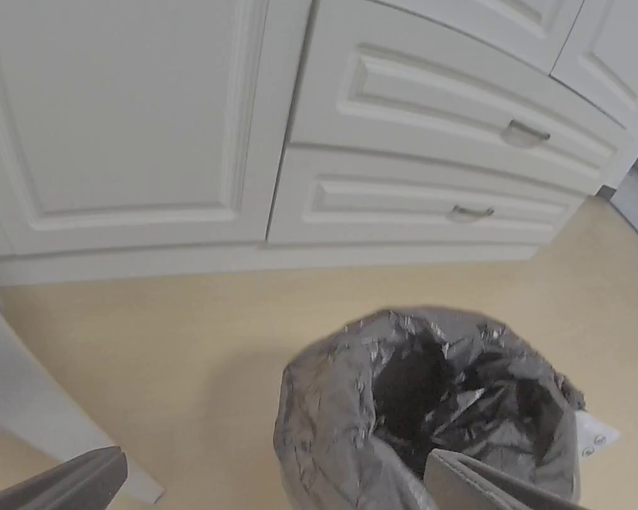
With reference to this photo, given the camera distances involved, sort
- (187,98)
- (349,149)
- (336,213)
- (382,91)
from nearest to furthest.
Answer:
(187,98)
(382,91)
(349,149)
(336,213)

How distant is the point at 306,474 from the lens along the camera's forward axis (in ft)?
0.624

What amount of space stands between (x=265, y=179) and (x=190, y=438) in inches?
14.23

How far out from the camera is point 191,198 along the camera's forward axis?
16.87 inches

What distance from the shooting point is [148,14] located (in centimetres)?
25.7

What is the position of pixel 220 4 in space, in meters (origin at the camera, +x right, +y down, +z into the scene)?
(-0.088, -0.251, 0.276)

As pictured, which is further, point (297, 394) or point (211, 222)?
point (211, 222)

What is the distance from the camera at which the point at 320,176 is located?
471 millimetres

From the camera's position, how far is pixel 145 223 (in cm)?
42.6

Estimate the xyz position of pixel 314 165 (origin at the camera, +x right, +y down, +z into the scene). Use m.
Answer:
(-0.005, -0.124, 0.454)

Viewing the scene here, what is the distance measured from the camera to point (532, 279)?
33.23 inches

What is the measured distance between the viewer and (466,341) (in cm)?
26.7

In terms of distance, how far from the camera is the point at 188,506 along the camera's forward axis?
29.4 centimetres

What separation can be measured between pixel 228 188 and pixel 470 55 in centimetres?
36.8

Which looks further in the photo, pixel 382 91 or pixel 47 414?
pixel 382 91

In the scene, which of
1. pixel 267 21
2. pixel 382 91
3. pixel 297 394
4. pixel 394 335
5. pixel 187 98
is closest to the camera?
pixel 297 394

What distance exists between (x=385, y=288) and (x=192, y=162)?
42.9 cm

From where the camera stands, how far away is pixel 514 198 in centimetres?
64.2

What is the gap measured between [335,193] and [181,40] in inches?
11.63

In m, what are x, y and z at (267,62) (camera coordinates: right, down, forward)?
(-0.051, -0.213, 0.335)

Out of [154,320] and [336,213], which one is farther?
[336,213]

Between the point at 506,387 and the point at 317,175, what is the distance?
351 millimetres

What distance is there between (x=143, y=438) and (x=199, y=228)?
30.5 cm
